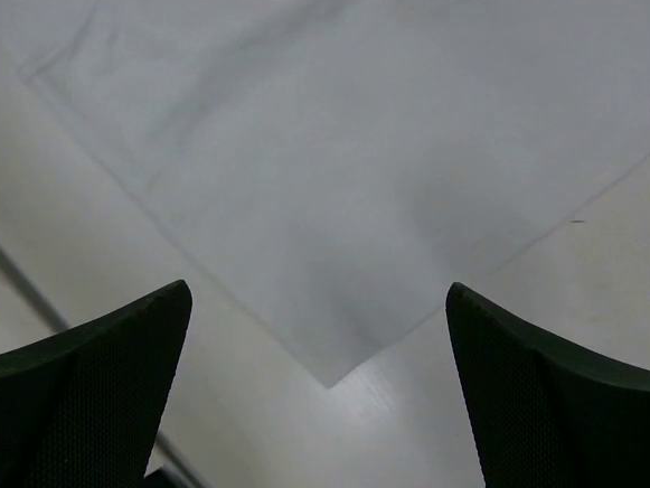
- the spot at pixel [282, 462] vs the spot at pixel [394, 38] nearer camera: spot at pixel [394, 38]
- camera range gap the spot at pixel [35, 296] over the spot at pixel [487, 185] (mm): 70
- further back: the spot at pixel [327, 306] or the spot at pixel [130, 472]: spot at pixel [327, 306]
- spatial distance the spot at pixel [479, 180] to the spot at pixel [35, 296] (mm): 333
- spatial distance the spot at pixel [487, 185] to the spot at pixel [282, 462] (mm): 259
